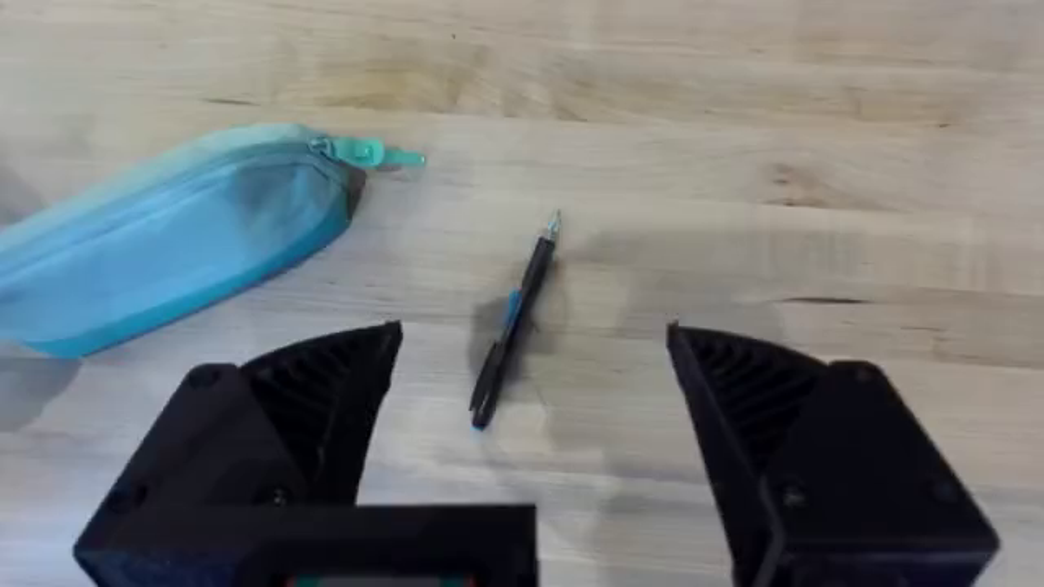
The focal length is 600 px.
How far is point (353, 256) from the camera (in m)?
0.39
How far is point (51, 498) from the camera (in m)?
0.40
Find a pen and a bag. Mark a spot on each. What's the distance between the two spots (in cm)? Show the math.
Pen: at (524, 295), depth ≈ 37.7 cm
Bag: at (180, 233), depth ≈ 31.7 cm
Difference in the image plane ≈ 18.6 cm
Depth difference = 37.7 - 31.7 = 6.0 cm
Total distance = √(difference in the image plane² + depth difference²) = √(18.6² + 6.0²) = 19.5 cm
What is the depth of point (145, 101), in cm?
39.9
